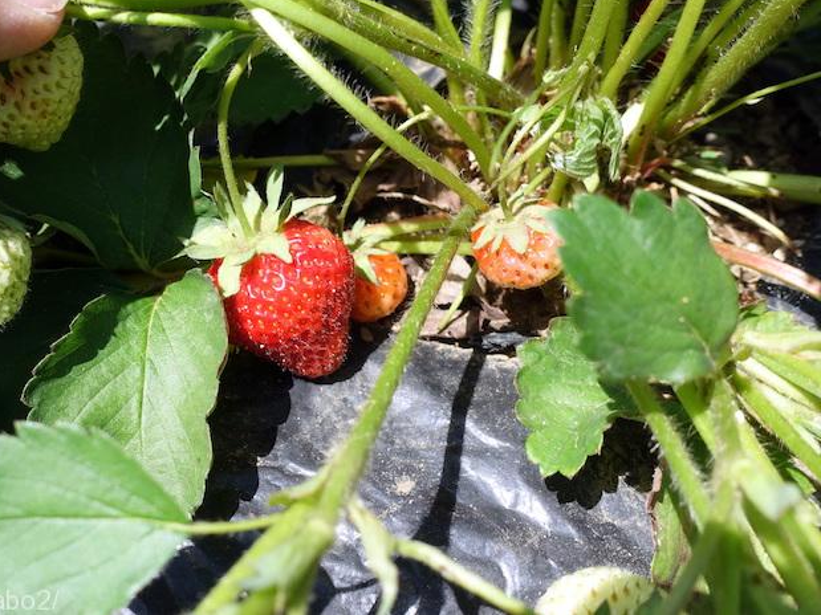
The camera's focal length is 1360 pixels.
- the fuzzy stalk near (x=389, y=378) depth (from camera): 17cm.
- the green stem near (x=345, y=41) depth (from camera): 19cm.
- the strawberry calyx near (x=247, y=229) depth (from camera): 20cm.
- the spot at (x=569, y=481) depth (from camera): 20cm.
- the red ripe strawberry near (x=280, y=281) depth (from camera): 20cm.
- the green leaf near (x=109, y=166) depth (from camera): 21cm.
